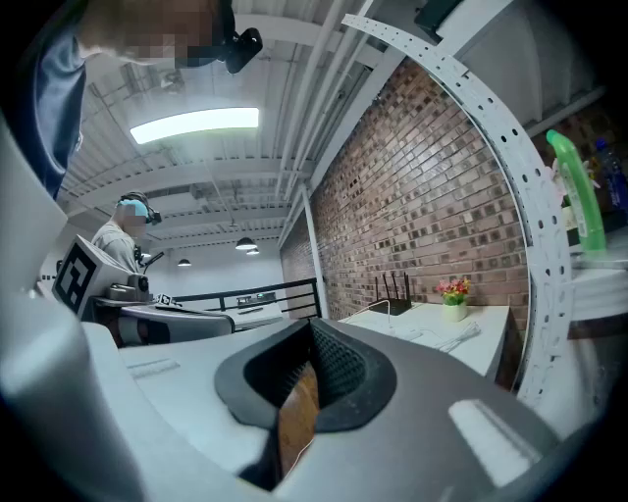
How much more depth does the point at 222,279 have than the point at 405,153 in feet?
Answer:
11.7
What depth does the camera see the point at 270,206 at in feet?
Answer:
11.9
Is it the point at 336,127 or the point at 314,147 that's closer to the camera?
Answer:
point at 336,127
